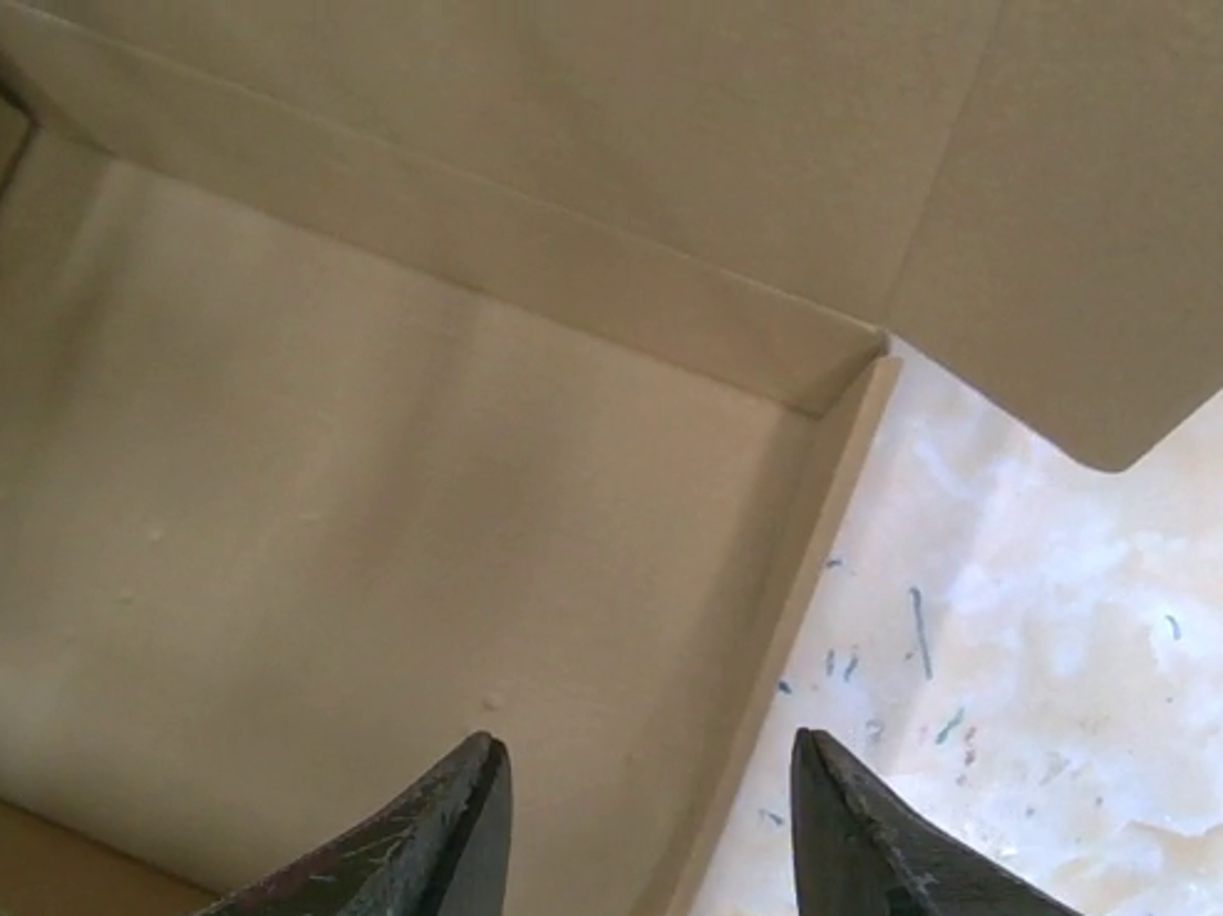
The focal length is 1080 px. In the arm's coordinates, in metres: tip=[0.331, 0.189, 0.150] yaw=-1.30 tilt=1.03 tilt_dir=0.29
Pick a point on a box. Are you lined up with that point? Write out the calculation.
Box: at (373, 309)
Spot straight below the gripper: (678, 766)
Offset right in the picture: about -0.086 m
Offset up in the picture: about 0.125 m
Picture right, in the arm's axes = (cos(yaw), sin(yaw)) = (cos(-1.30), sin(-1.30)) = (0.267, -0.964)
Picture up, in the arm's axes = (-sin(yaw), cos(yaw)) = (0.964, 0.267)
Move = offset right * picture right + offset up * picture up = -0.086 * (0.267, -0.964) + 0.125 * (0.964, 0.267) = (0.098, 0.116) m
Goal = tip + move = (0.331, 0.189) + (0.098, 0.116) = (0.429, 0.305) m
Distance to move = sqrt(0.098^2 + 0.116^2) = 0.152 m
Lined up (within 0.02 m)? 0.152 >= 0.02, so no
